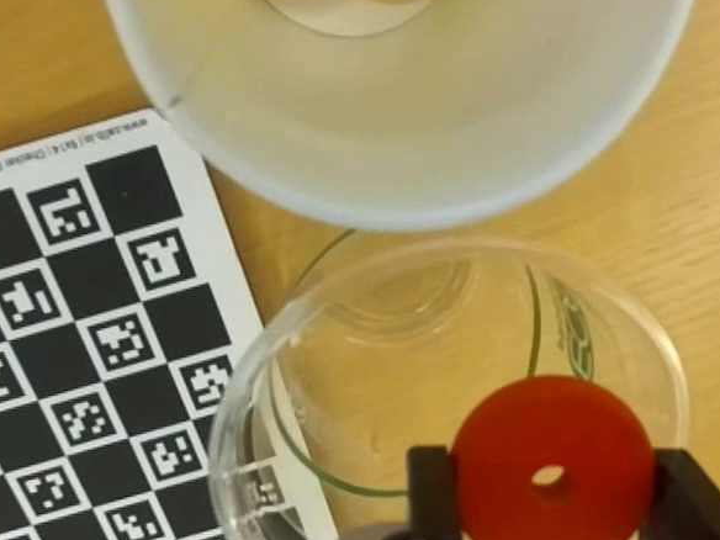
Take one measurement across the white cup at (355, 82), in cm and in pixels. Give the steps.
Physical size ≈ 8.0 cm
Edges: (141, 82), (657, 82)
Size in pixels = 657 − 141 = 516 px
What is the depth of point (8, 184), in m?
0.238
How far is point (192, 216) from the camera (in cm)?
24.7
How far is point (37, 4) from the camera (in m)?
0.224
